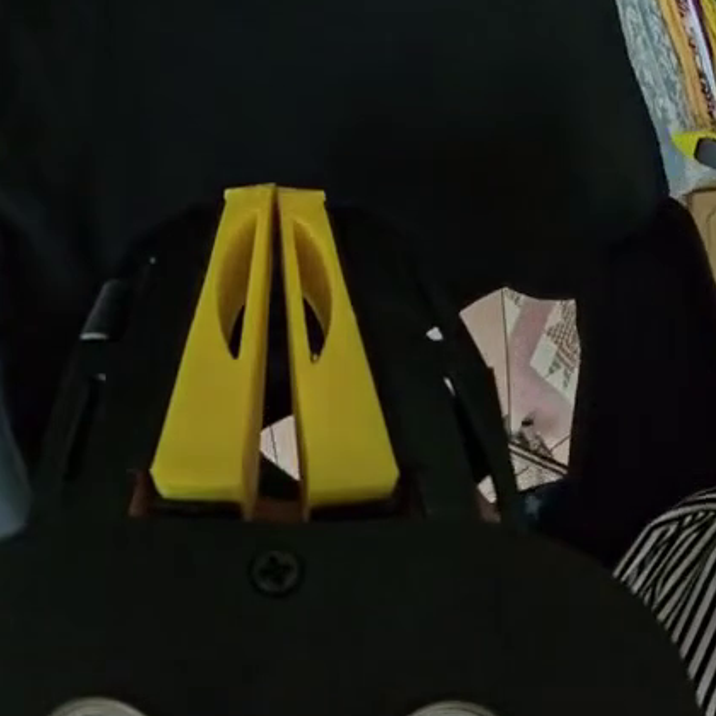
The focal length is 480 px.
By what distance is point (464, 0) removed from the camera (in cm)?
34.0

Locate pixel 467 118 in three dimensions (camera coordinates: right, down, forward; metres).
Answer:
(0.098, -0.192, 0.362)

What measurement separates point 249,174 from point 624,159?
1.540ft

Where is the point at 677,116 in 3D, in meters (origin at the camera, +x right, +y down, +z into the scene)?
(0.521, -0.326, 0.603)

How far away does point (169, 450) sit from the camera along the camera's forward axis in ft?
0.225

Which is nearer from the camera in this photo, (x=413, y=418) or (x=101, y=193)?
(x=413, y=418)

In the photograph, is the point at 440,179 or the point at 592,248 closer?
the point at 440,179

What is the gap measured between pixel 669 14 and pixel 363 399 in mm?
895

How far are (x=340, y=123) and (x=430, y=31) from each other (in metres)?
0.130

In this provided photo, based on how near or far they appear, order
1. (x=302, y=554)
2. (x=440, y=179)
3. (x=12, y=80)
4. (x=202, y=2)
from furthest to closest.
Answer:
(x=440, y=179), (x=202, y=2), (x=12, y=80), (x=302, y=554)

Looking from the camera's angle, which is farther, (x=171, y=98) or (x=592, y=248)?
(x=592, y=248)

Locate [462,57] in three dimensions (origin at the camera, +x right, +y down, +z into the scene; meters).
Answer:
(0.099, -0.245, 0.348)

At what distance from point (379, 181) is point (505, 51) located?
0.671 ft

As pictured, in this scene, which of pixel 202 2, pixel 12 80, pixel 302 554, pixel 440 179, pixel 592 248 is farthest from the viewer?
pixel 592 248

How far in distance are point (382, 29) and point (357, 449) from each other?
342 millimetres

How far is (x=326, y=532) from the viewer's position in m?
0.061

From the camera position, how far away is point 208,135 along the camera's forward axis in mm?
248

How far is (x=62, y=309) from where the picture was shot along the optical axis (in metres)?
0.217

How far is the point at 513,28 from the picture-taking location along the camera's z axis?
14.85 inches

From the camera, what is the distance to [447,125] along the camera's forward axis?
1.151 feet

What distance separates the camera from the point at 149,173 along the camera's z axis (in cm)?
23.3

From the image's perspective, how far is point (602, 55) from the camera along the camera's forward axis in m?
0.454

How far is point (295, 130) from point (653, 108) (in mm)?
582
